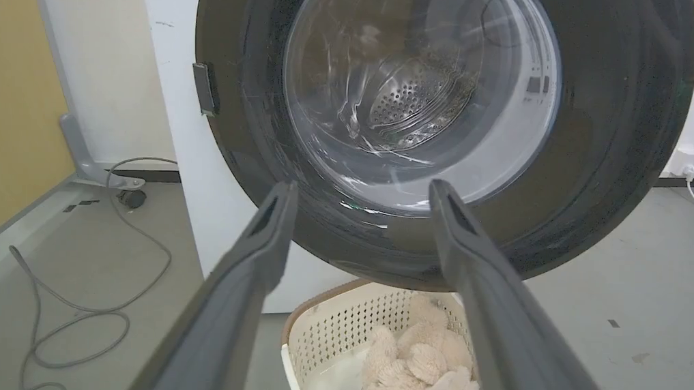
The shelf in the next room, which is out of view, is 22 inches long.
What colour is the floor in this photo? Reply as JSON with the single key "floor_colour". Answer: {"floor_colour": "grey"}
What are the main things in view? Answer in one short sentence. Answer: A front-loading washing machine, a basket with a plush toy in it, a cable on the floor and two gripper fingers are in view.
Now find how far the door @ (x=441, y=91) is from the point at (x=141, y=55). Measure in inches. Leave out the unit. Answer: 33.3
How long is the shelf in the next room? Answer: 22 inches
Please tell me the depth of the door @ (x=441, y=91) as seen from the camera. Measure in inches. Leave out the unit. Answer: 19.3
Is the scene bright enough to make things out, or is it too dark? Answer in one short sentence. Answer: The scene is bright enough to make things out clearly.
